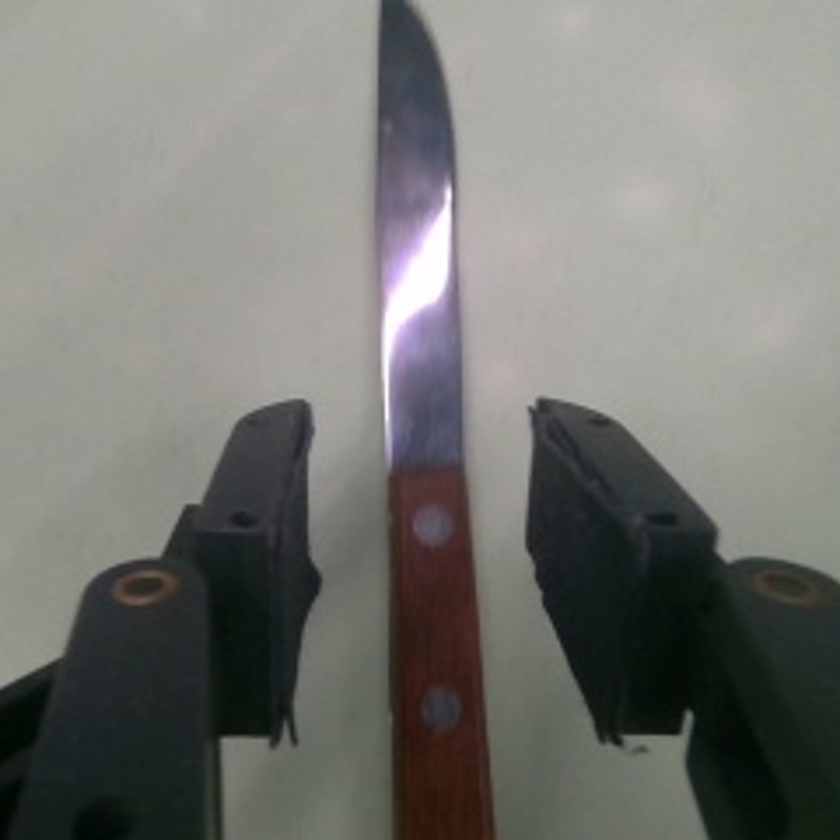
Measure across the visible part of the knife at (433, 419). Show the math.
Actual size ≈ 1.3 cm
Endpoints: (387, 422), (460, 418)
Size in pixels = √((460 - 387)² + (422 - 418)²) = 73 px
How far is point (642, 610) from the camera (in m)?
0.070
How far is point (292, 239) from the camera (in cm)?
14.5
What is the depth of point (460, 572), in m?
0.110
